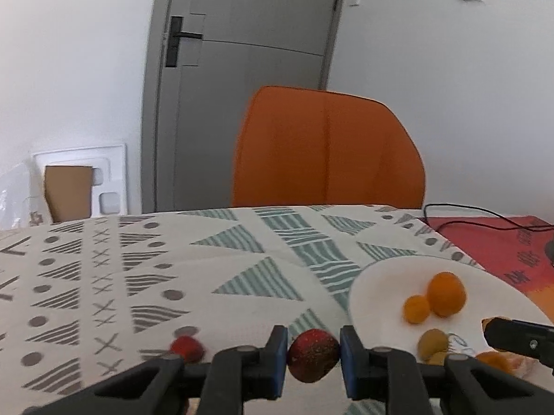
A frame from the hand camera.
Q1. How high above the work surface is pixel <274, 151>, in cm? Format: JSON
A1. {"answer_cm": 2.6}

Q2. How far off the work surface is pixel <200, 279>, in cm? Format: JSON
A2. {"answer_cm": 0.0}

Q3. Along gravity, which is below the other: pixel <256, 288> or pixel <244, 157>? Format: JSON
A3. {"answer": "pixel <256, 288>"}

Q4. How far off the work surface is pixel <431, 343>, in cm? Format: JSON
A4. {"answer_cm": 2.3}

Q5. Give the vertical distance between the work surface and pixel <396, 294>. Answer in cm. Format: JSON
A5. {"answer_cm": 1.9}

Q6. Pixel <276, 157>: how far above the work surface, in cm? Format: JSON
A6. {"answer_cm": 1.5}

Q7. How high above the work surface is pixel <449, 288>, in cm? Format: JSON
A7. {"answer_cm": 3.5}

